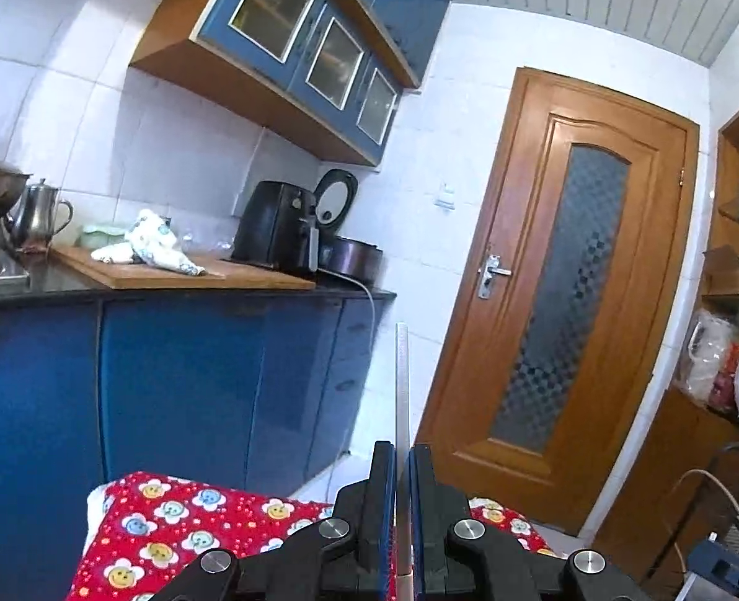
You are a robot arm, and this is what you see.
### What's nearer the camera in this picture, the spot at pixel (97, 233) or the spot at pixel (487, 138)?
the spot at pixel (97, 233)

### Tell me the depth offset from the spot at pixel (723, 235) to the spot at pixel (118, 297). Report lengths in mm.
-429 millimetres

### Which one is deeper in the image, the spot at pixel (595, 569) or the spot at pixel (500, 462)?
the spot at pixel (500, 462)

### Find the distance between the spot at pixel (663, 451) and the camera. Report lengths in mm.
943 millimetres

